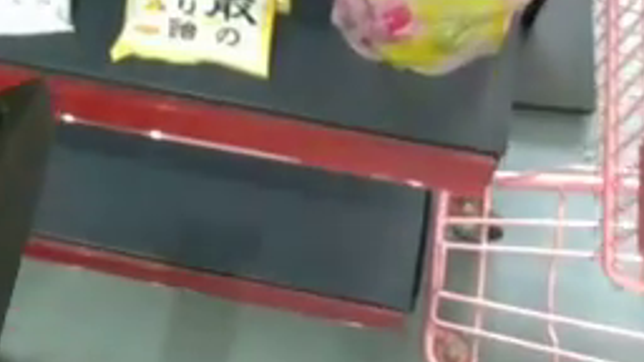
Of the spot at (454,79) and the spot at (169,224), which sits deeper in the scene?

The spot at (169,224)

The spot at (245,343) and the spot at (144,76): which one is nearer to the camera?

The spot at (144,76)

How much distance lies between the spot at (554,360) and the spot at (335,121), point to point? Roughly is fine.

About 21 inches

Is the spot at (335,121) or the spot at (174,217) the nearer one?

The spot at (335,121)

